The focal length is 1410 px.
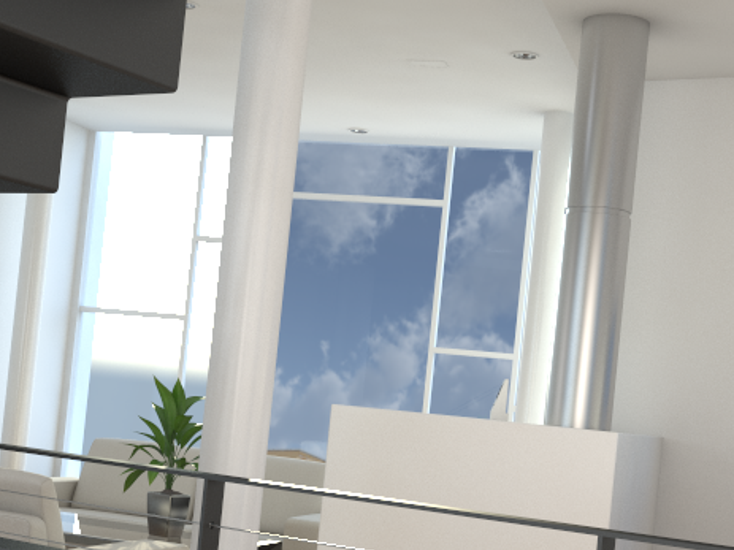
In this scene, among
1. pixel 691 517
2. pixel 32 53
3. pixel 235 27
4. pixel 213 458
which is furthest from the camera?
pixel 235 27

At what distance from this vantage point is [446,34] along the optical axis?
19.3 feet

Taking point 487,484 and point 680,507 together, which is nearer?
point 487,484

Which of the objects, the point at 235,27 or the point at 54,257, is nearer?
the point at 235,27

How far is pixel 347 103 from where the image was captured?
740cm

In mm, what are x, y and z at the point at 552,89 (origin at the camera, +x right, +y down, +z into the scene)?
(863, -859, 6660)

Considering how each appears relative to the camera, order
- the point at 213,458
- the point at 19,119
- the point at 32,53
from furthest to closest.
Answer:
1. the point at 213,458
2. the point at 19,119
3. the point at 32,53

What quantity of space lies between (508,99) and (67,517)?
297cm

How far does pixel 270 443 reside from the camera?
840cm

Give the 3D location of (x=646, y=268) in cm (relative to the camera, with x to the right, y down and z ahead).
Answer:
(106, -2, 540)

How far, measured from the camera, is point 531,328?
700cm

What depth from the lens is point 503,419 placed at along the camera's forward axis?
16.6ft

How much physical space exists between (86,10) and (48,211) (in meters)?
5.87

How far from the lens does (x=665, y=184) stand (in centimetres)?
541

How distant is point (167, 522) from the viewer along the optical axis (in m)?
5.16

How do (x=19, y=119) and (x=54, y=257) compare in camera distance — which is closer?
(x=19, y=119)

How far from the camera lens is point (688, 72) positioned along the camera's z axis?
531 centimetres

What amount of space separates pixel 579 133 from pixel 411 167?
372cm

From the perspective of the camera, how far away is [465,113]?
24.1ft

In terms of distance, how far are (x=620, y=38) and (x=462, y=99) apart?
7.88 ft

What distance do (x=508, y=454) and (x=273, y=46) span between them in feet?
3.94

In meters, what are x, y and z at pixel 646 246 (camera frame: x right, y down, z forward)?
(1.06, -0.11, 5.41)

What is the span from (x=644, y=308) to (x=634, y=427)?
453mm
